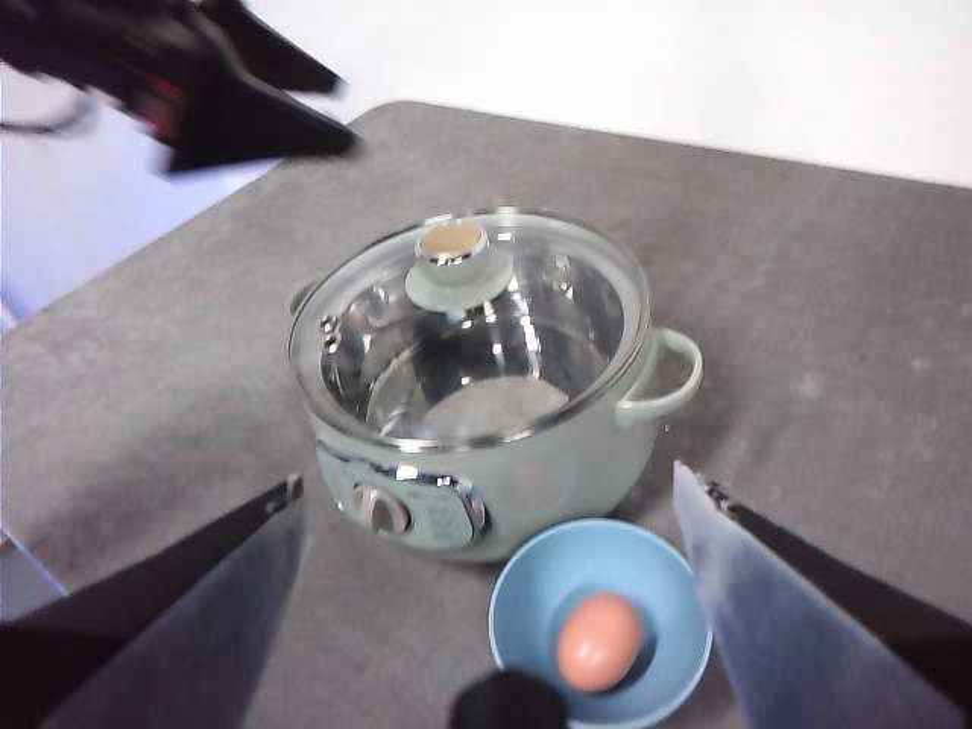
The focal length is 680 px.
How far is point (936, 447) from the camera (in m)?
0.484
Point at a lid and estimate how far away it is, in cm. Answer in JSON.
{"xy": [471, 330], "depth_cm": 56.2}
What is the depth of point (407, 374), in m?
0.547
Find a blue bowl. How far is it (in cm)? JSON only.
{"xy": [582, 558], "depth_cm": 42.3}
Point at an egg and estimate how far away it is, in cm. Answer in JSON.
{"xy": [599, 644], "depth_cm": 38.0}
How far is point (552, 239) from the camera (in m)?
0.502
